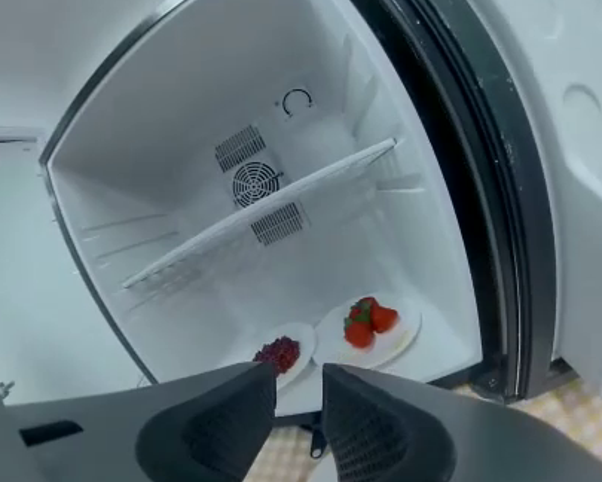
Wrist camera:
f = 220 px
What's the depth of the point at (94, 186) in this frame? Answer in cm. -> approx. 25.9 centimeters
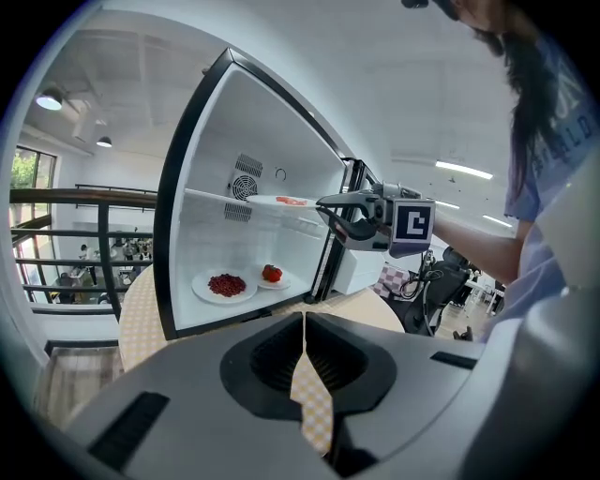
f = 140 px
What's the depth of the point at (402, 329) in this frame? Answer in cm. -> approx. 40.1 centimeters
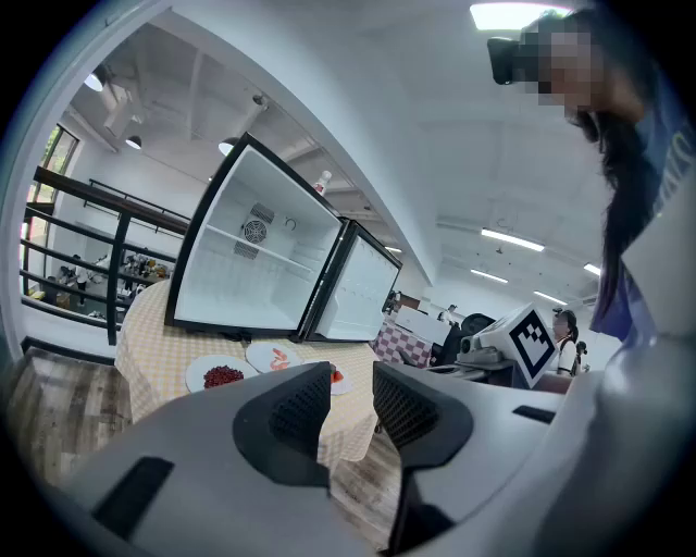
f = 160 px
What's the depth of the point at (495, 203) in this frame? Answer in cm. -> approx. 233.8 centimeters
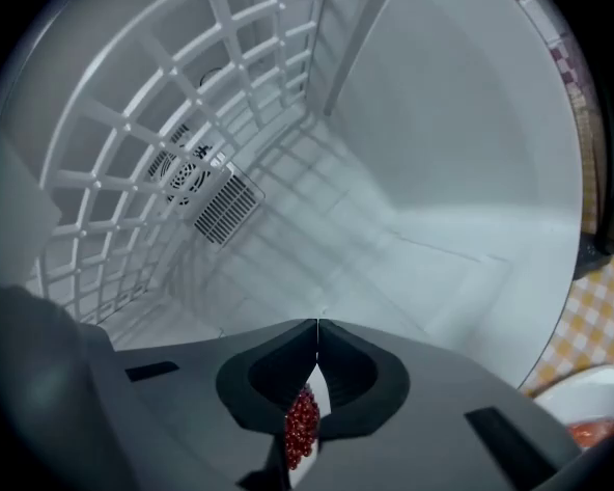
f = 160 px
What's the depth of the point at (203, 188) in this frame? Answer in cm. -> approx. 16.7 centimeters
